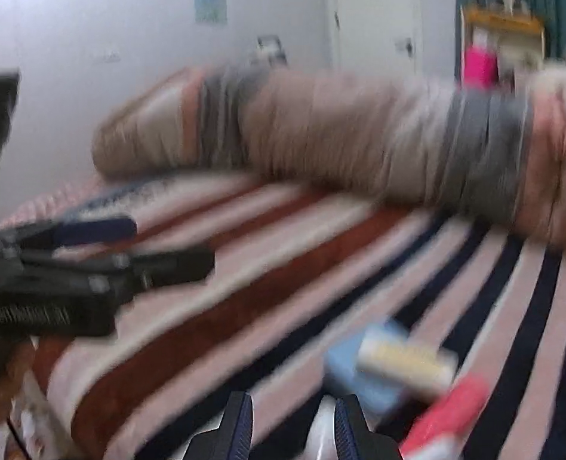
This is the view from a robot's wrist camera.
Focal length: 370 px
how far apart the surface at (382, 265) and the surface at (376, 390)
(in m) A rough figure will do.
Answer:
Going straight from the surface at (382, 265) to the surface at (376, 390) covers 0.24 m.
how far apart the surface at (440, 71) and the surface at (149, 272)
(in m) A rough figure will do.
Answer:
Going straight from the surface at (440, 71) to the surface at (149, 272) covers 3.22 m.
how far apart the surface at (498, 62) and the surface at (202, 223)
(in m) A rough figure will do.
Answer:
Going straight from the surface at (498, 62) to the surface at (202, 223) covers 2.59 m.
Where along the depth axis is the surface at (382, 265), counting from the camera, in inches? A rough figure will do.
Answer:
The distance between the lens and the surface at (382, 265) is 19 in.
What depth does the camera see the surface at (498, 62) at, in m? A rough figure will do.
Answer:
The surface at (498, 62) appears at a camera distance of 2.15 m.
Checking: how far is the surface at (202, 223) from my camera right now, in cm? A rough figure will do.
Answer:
The surface at (202, 223) lies at roughly 63 cm from the camera.
